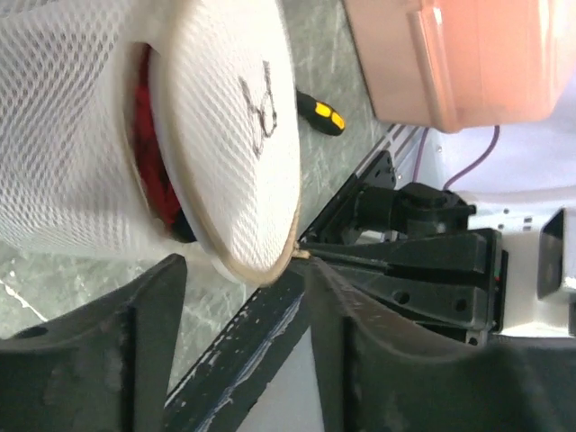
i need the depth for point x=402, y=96 50.9 cm
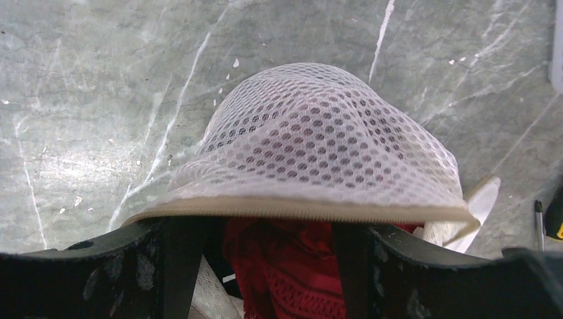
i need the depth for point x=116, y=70 17.4 cm
